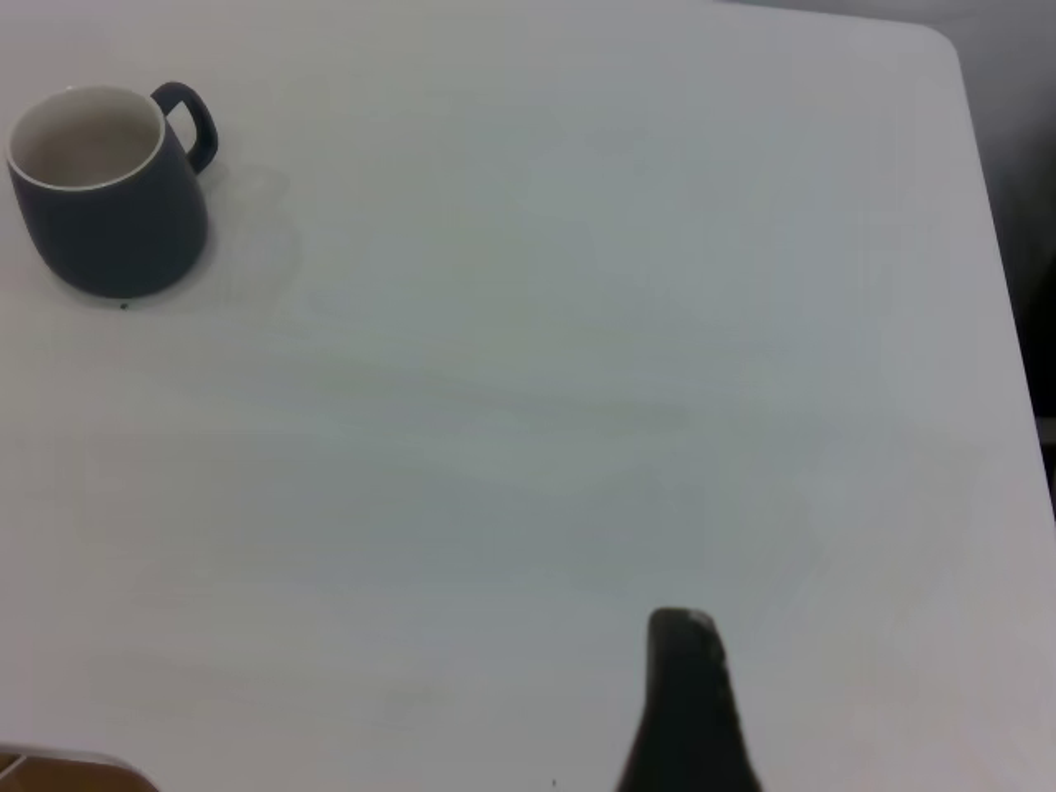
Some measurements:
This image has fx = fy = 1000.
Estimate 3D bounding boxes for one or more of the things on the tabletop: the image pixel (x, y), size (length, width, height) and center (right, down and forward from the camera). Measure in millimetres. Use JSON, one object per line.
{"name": "dark blue mug", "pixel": [106, 193], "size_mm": [130, 77, 95], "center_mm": [-217, -120, 569]}

